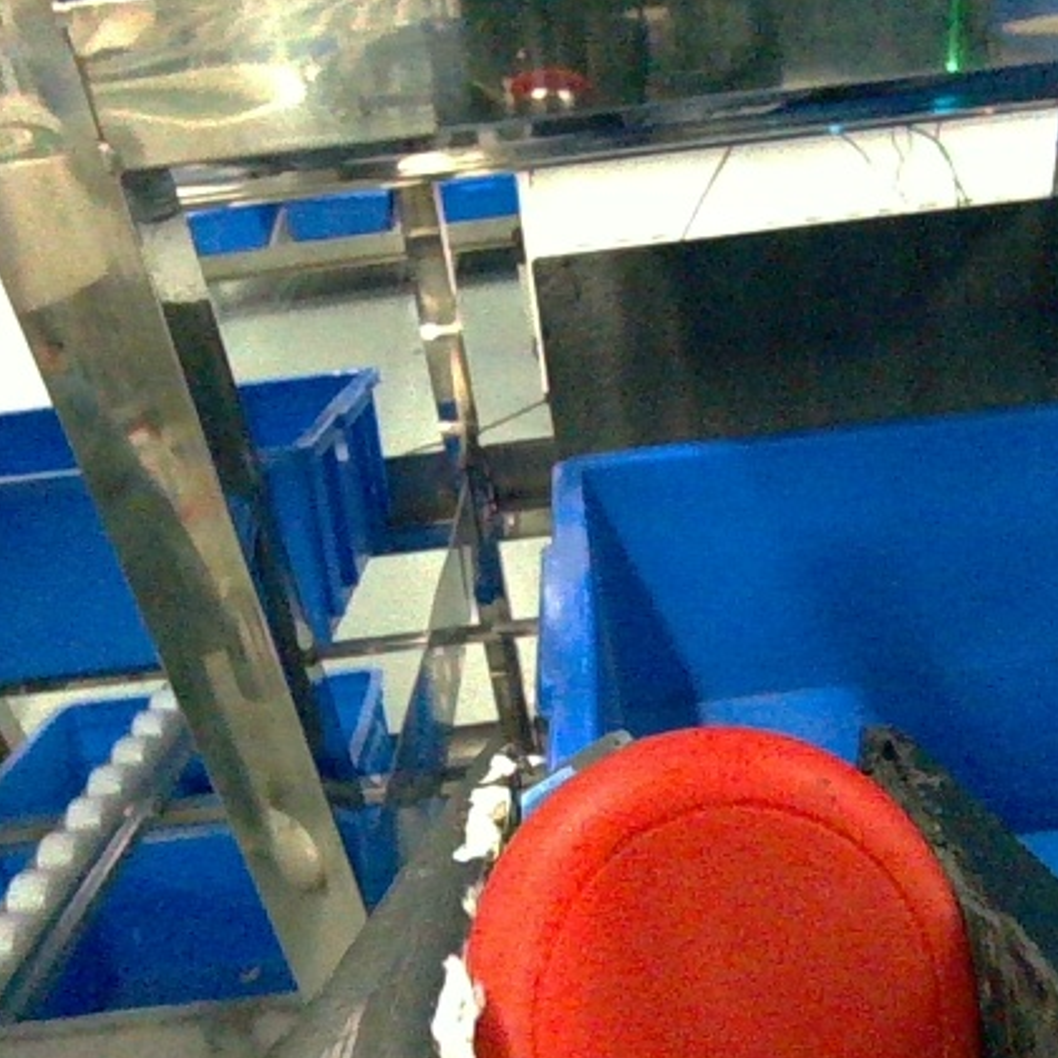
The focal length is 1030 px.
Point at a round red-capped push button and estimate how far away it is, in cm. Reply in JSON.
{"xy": [719, 933], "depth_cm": 6.8}
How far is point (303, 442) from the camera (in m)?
0.75
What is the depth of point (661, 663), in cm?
59.8
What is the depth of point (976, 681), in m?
0.60
